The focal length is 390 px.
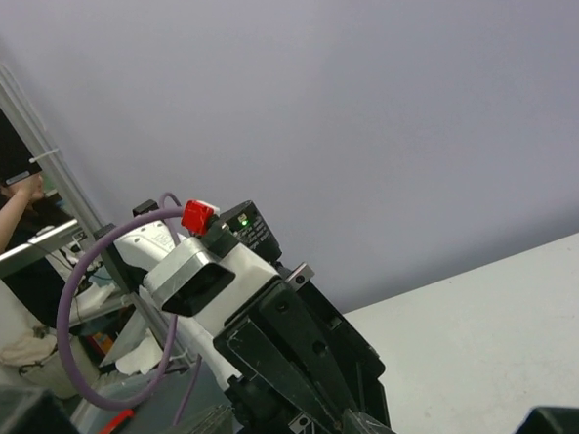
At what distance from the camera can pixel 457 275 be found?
28.55 inches

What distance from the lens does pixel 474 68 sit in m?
0.645

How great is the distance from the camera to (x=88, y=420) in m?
0.815

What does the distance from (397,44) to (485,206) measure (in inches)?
13.94

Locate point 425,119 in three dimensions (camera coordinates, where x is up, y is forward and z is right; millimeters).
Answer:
(172, 679, 240)

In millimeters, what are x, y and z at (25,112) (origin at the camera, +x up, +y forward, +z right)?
(177, 646, -448)

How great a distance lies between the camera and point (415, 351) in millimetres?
611

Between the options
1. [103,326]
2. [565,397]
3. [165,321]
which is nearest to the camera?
[565,397]

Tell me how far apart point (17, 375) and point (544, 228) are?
2589 millimetres

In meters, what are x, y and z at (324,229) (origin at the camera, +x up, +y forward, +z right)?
(-0.024, 0.765, 0.070)

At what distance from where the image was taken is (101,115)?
664 mm

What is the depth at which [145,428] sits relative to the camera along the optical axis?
71.2 centimetres

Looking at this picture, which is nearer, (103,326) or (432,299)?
(432,299)

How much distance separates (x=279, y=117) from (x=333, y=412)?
1.787 ft

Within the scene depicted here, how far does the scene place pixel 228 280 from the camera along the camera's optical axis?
22.5 cm

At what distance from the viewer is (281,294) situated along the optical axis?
221 millimetres

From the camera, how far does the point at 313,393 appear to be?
0.688ft

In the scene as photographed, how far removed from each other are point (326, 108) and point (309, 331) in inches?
20.44

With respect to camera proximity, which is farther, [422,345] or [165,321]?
[165,321]

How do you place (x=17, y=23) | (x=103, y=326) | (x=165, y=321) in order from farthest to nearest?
(x=103, y=326), (x=165, y=321), (x=17, y=23)

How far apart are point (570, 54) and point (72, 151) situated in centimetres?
87.6

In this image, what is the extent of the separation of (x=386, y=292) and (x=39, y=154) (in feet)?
2.363

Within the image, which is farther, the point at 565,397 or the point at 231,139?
the point at 231,139
